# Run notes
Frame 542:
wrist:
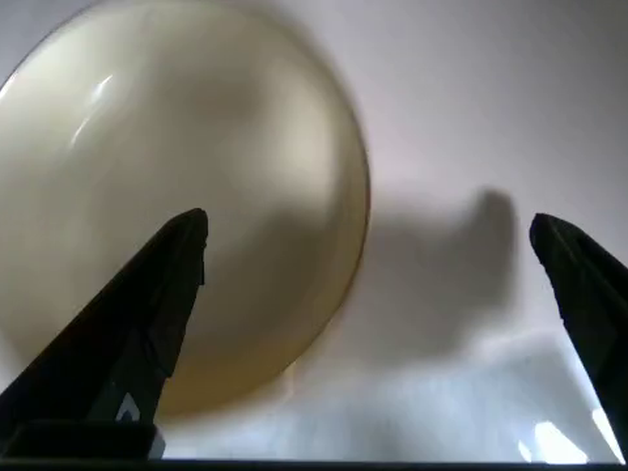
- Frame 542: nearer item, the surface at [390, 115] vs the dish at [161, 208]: the surface at [390, 115]
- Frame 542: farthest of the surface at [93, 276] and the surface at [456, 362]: the surface at [93, 276]
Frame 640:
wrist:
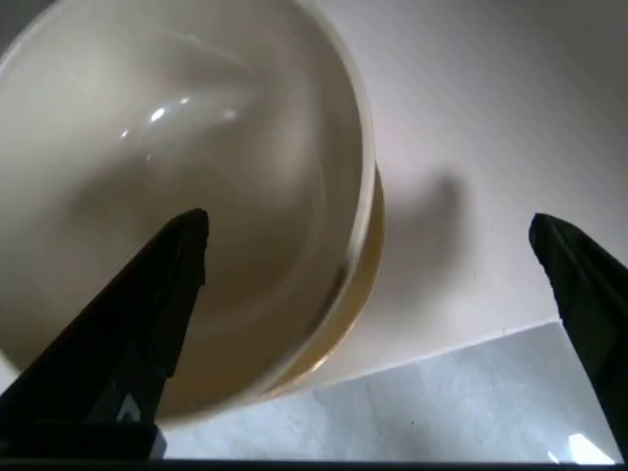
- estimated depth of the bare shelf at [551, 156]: 15.9 cm
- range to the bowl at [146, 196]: 17.4 cm
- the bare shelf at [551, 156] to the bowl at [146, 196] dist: 16.0 cm
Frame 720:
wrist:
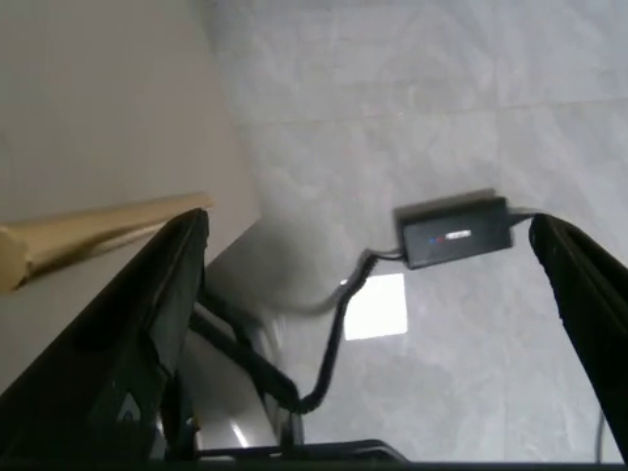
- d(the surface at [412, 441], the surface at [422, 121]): 61.2 cm
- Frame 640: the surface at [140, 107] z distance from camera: 16.4 cm
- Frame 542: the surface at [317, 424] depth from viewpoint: 14.2 cm
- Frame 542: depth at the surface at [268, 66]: 15.5 cm
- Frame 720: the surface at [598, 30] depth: 74.2 cm
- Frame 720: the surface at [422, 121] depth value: 75.1 cm
